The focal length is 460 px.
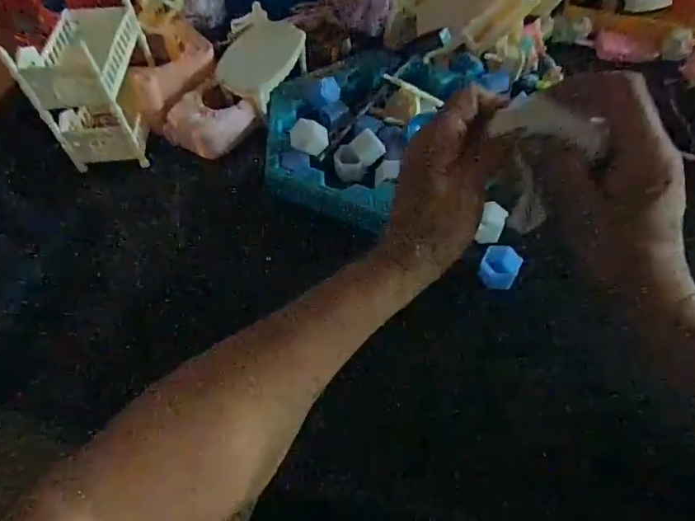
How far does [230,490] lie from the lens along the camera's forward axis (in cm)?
23.8

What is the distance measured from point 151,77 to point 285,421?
0.316 metres

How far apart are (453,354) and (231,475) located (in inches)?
6.66

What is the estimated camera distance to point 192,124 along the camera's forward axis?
390mm

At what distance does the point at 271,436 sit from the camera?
0.254m

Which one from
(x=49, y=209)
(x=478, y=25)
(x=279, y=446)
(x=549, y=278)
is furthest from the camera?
(x=478, y=25)

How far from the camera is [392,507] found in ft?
0.962

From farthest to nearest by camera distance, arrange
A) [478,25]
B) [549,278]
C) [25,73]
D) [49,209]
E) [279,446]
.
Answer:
[478,25]
[49,209]
[25,73]
[549,278]
[279,446]

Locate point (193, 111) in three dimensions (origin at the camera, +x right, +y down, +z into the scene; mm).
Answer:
(-131, -127, 390)

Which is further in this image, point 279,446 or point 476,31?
point 476,31

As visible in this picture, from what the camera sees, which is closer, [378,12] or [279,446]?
[279,446]

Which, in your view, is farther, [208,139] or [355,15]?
[355,15]

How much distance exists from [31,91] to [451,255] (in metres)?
0.335

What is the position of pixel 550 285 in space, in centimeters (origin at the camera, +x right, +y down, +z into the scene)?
(13.2, 1.6, 30.3)

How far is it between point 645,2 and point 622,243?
39.3cm

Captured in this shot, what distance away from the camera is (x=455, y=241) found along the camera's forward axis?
27.2 centimetres

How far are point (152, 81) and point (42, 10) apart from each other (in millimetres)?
92

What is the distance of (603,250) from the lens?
0.911ft

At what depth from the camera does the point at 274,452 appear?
25.4 centimetres

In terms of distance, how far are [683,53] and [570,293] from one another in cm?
36.5

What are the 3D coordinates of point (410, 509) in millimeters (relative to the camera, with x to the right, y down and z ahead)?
(40, 158, 293)

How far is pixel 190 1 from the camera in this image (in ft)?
1.447

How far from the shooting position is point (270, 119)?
414 mm
